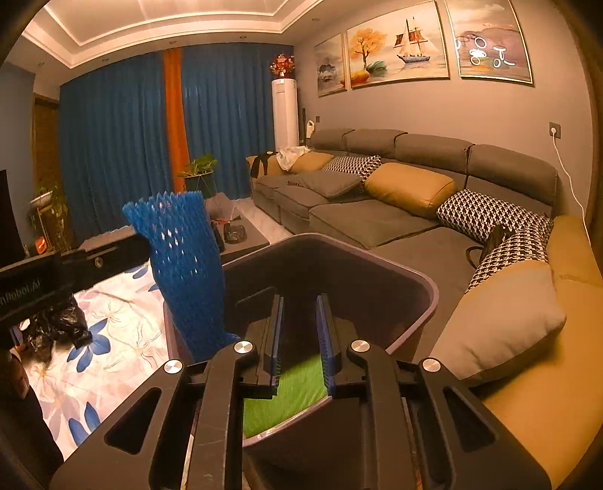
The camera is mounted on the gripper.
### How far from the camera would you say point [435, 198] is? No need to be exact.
I'd estimate 116 centimeters.

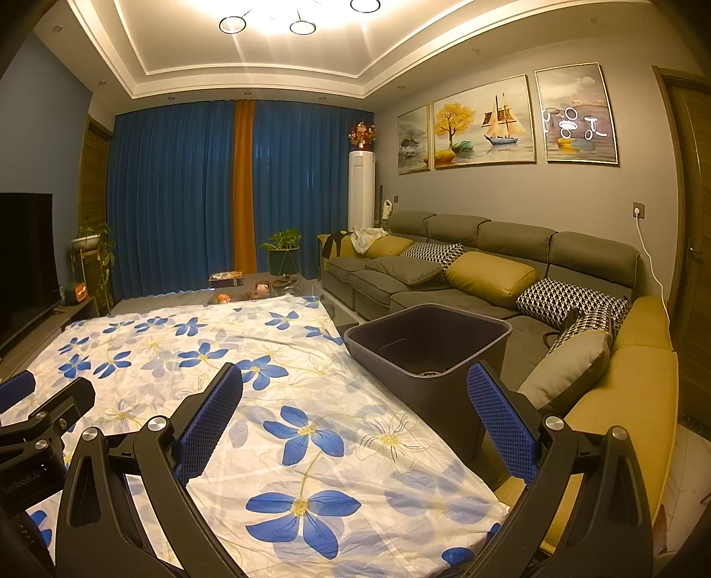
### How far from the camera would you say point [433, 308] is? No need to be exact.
I'd estimate 57 centimeters.

